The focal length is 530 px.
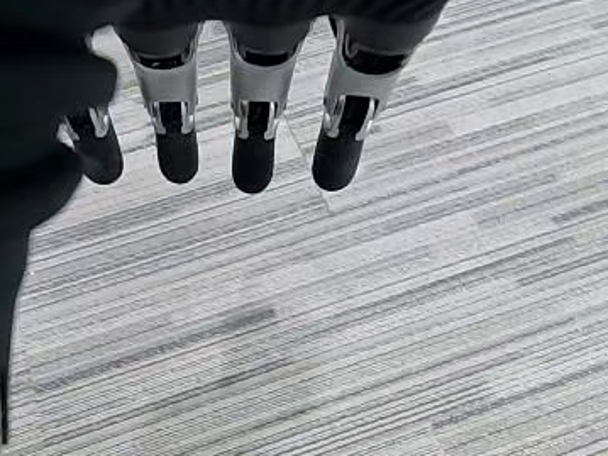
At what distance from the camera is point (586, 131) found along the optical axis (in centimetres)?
86.5

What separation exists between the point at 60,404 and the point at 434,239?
20.72 inches

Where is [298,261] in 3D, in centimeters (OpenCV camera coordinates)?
(-0.7, 4.6, 71.9)

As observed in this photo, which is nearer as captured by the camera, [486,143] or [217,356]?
[217,356]

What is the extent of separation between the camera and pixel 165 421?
1.949 ft

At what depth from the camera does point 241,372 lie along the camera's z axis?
0.634 m

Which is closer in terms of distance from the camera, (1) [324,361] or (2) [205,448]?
(2) [205,448]

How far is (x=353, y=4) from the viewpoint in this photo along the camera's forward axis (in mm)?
94

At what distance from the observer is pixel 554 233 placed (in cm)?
77.6

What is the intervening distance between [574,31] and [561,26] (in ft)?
0.070

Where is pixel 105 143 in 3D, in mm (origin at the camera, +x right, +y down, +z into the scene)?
(-57, -25, 152)

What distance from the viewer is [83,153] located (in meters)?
0.147

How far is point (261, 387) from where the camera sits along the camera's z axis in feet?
2.061

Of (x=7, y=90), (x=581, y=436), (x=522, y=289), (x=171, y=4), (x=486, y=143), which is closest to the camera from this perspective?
(x=7, y=90)

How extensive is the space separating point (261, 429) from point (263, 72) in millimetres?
522

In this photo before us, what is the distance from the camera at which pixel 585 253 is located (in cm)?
76.4

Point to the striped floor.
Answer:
(510,297)
